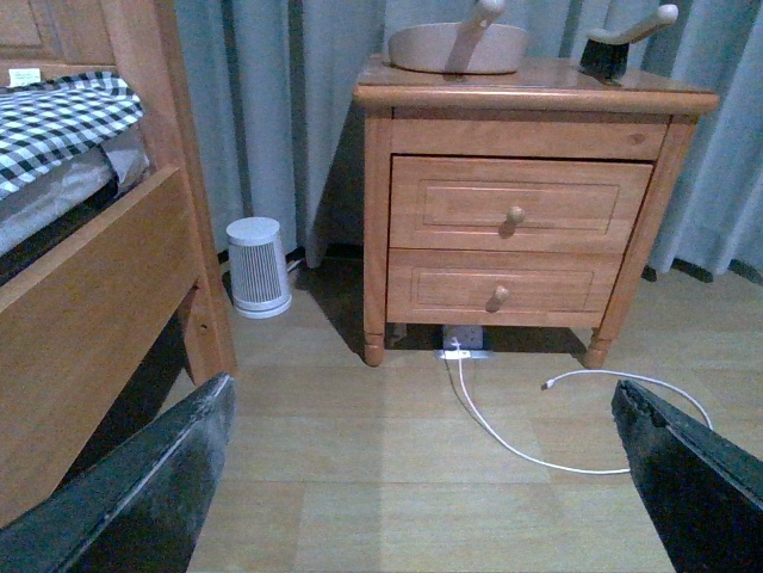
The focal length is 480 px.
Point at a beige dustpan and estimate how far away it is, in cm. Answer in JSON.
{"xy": [458, 45], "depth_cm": 66.9}
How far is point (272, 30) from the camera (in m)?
0.90
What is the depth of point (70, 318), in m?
0.41
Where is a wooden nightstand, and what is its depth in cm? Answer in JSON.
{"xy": [522, 208], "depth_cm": 71.6}
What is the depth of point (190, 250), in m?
0.66
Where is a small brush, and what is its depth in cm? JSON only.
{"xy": [620, 43], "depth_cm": 69.3}
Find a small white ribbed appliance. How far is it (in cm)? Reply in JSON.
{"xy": [258, 265], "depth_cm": 96.0}
